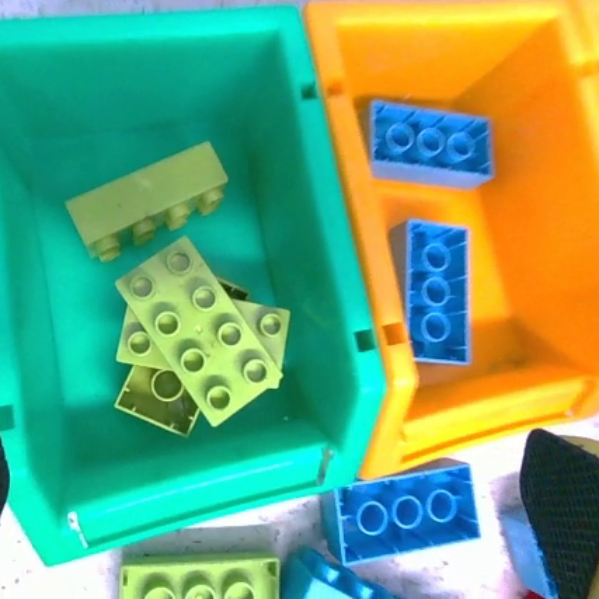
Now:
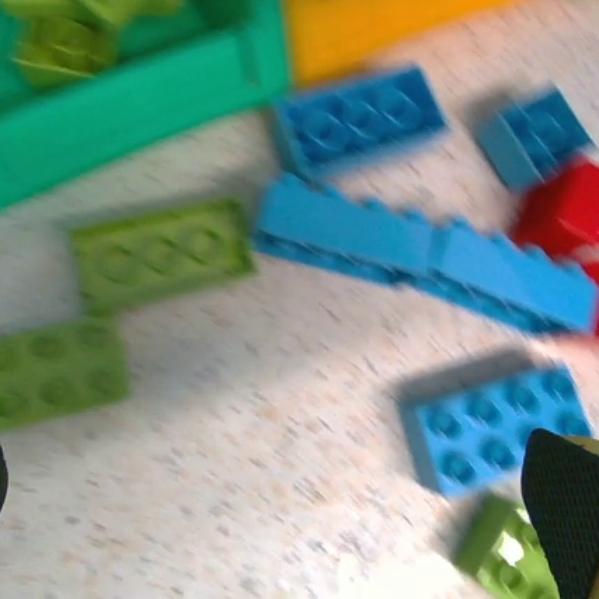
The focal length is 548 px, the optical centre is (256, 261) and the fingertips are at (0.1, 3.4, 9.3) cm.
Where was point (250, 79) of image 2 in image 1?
[321, 479]
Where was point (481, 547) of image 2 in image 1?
out of view
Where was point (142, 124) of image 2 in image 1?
[215, 512]
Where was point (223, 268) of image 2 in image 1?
out of view
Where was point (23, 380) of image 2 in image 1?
out of view
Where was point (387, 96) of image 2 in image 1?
[433, 490]
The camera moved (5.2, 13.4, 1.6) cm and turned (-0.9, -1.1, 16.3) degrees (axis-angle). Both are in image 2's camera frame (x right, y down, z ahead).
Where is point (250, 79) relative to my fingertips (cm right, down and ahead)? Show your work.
Match in image 1: (321, 479)
Lens distortion: small
Corrected for the turn = (321, 479) rotated by (0.9, 1.1, -16.3) degrees = (388, 442)
Shift in y = 442 - 79 = 363 px
Pixels from centre = 442 - 261 = 181 px
Depth = (focal length * move down - pixels from centre * move ahead) / shift = (548 * 13.4 - 181 * 1.6) / 363 = (7343.2 - 289.6) / 363 = 7053.6 / 363 = 19.4 cm
Right of the camera = (x - centre x) * depth / focal length = (250 - 256) * 19.4 / 548 = -0.2 cm
Down from the camera = (y - centre y) * depth / focal length = (79 - 261) * 19.4 / 548 = -6.4 cm
From the fingertips = (right, down, depth) - fingertips = (-0.2, -6.4, 19.4) - (0.1, 3.4, 9.3) = (-0.3, -9.8, 10.1) cm
Between the fingers? no
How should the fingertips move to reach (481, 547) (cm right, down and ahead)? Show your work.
Match in image 1: out of view, so can't triangulate
Depth by eye ≈ 19.5 cm
Right of the camera ≈ 8.1 cm
Down from the camera ≈ 10.3 cm
From the fingertips = (right, down, depth) - fingertips = (8.1, 10.3, 19.5) - (0.1, 3.4, 9.3) = (8.0, 6.9, 10.2) cm
Between the fingers? no
